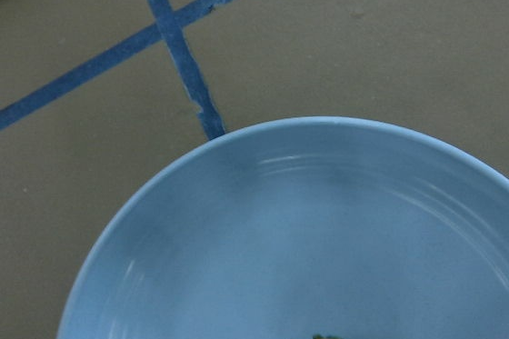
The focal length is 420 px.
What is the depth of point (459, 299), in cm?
15.6
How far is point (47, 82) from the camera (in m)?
0.209
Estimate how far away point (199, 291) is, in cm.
17.4
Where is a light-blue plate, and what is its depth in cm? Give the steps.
Pixel: (360, 231)
Endpoints: (316, 117), (316, 333)
Span in pixels = 333 - 117 = 216 px
Actual span ≈ 8.4 cm
Distance = focal length * actual span / span in pixels = 420 * 8.4 / 216 = 16.3 cm
